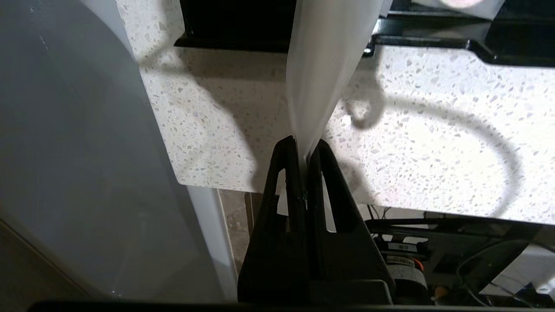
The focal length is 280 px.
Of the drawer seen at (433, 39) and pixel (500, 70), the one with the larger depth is pixel (500, 70).
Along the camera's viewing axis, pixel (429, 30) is 126 mm out.
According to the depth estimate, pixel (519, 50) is 110 mm from the camera.
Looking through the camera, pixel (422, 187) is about 236 mm away.
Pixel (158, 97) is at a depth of 214 mm.
